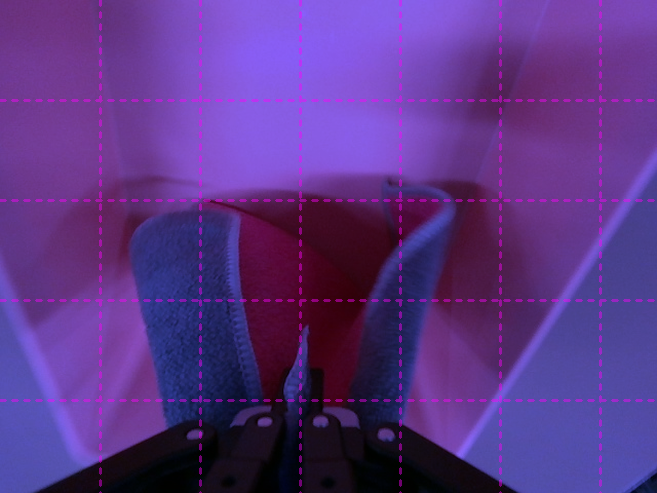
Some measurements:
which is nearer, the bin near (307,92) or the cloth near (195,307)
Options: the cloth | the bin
the cloth
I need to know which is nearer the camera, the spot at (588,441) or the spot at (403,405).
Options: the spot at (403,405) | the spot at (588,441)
the spot at (403,405)
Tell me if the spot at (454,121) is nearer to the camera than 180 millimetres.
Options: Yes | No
No
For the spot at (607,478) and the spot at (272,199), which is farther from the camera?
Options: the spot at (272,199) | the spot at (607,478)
the spot at (607,478)
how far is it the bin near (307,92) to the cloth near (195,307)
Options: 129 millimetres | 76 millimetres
129 millimetres
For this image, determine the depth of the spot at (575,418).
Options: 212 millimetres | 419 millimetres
419 millimetres
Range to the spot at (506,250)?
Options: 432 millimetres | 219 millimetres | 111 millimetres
219 millimetres
